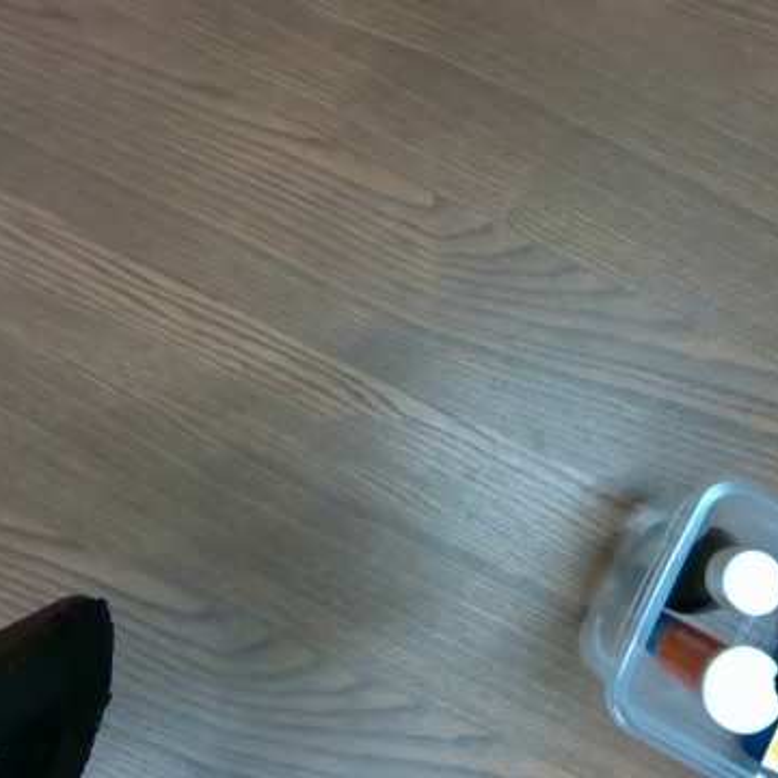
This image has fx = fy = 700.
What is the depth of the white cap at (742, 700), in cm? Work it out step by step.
True size: about 3.5 cm
Edges: (742, 647), (742, 733)
Size in the image = 733 - 647 = 86 px
Depth = focal length * true size / size in the image = 700 * 3.5 / 86 = 28.5 cm
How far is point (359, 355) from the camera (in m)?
0.429
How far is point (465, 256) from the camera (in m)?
0.444
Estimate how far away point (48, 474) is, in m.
0.402
